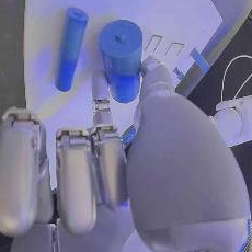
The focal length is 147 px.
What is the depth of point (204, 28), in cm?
25.1
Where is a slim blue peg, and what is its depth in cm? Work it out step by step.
Position in the image: (70, 47)
Opposite edges: (64, 91), (78, 9)
Span in pixels = sqrt((78 - 64)**2 + (91 - 9)**2) = 83 px
Actual span ~ 5.0 cm
Depth = focal length * actual span / span in pixels = 147 * 5.0 / 83 = 8.9 cm
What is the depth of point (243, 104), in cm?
35.9
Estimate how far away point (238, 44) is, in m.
0.588
